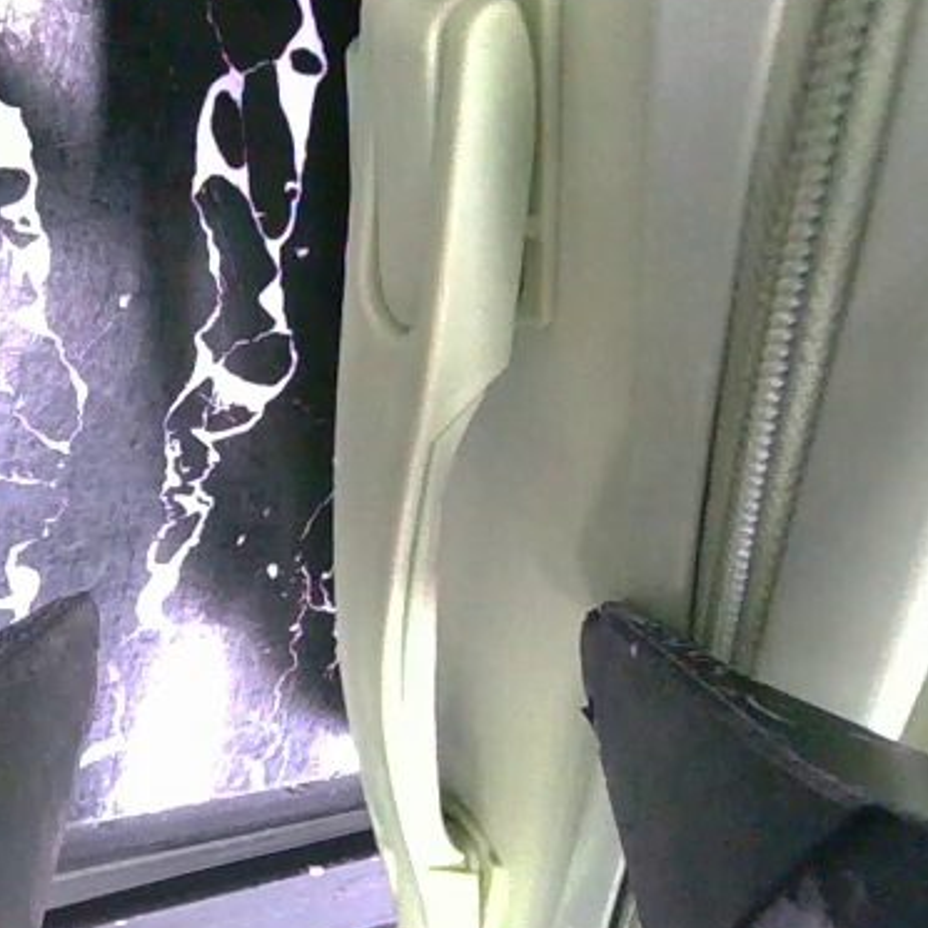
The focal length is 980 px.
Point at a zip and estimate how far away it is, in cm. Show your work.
Location: (787, 258)
Edge pixels: (743, 253), (852, 279)
Size in the image = √((852 − 743)² + (279 − 253)²) = 112 px
Real size ≈ 1.1 cm
Depth = focal length × real size / size in the image = 980 × 1.1 / 112 = 9.6 cm
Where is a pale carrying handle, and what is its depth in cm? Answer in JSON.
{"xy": [450, 258], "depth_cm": 12.3}
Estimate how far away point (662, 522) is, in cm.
12.5
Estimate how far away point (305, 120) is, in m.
0.191
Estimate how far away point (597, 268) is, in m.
0.122
